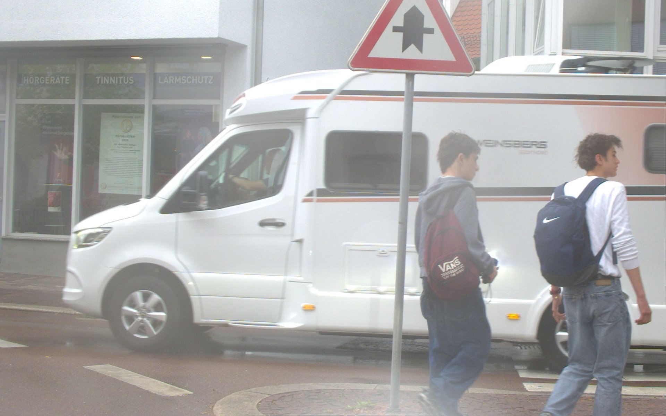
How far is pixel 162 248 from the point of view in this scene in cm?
1086

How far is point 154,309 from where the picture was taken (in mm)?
10772

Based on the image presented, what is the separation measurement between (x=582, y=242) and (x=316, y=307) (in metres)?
4.82

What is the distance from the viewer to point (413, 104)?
10.5 meters

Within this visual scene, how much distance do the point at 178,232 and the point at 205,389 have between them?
2283mm

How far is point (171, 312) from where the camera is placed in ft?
35.5

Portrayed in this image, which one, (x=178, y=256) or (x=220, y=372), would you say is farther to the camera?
(x=178, y=256)

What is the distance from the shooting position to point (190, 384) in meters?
9.15

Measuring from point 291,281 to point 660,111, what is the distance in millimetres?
3543

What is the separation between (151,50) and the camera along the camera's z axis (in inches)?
659

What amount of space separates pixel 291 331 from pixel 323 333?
1.01ft

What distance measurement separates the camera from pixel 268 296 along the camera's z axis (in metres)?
10.7

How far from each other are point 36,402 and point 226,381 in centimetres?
261

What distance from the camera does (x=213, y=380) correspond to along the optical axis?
9324mm

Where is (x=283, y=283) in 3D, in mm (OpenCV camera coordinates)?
(-427, 714, 10708)

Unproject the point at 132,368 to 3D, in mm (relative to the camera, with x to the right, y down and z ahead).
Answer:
(-1667, 1378, 9997)

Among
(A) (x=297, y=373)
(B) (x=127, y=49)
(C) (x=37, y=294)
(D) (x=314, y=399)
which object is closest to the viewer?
(D) (x=314, y=399)

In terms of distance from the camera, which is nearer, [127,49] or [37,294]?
[37,294]

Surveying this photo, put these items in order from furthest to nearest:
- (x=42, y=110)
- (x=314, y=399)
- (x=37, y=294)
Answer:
(x=42, y=110) > (x=37, y=294) > (x=314, y=399)

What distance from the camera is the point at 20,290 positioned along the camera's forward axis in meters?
15.7

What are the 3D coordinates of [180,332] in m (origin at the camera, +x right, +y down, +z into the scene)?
(-1.37, 1.17, 10.87)

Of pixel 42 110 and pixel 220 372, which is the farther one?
pixel 42 110

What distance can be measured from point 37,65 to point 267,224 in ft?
31.1
